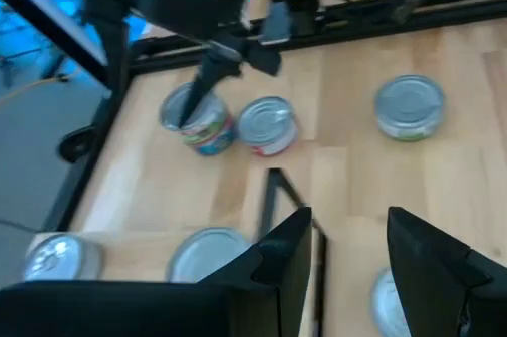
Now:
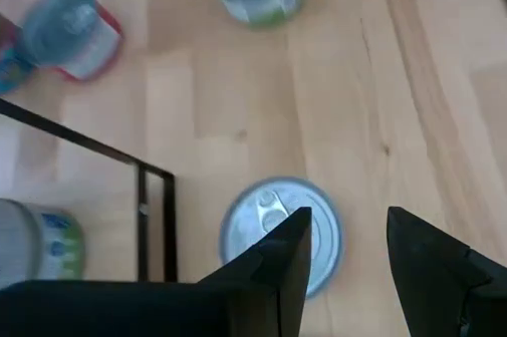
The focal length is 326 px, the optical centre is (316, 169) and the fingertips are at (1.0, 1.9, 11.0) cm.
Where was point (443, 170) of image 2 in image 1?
out of view
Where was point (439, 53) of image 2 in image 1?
out of view
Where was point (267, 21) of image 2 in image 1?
[409, 139]
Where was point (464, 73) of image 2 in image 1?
out of view
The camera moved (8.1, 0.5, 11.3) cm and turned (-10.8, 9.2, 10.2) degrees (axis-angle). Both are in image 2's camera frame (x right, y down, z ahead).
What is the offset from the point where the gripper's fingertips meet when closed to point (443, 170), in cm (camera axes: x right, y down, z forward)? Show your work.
Match in image 1: out of view, so can't triangulate
Depth by eye ≈ 24.0 cm
Right of the camera = (x - centre x) * depth / focal length = (443 - 316) * 24.0 / 326 = 9.3 cm
Down from the camera = (y - centre y) * depth / focal length = (170 - 169) * 24.0 / 326 = 0.1 cm
From the fingertips = (right, down, depth) - fingertips = (9.3, 0.1, 24.0) - (1.0, 1.9, 11.0) = (8.3, -1.8, 13.0) cm
Is that point where the fingertips would close? no
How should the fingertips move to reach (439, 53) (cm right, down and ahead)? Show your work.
Match in image 1: out of view, so can't triangulate
Depth by eye ≈ 26.6 cm
Right of the camera = (x - centre x) * depth / focal length = (439 - 316) * 26.6 / 326 = 10.0 cm
Down from the camera = (y - centre y) * depth / focal length = (53 - 169) * 26.6 / 326 = -9.5 cm
From the fingertips = (right, down, depth) - fingertips = (10.0, -9.5, 26.6) - (1.0, 1.9, 11.0) = (9.0, -11.4, 15.6) cm
Is that point where the fingertips would close? no
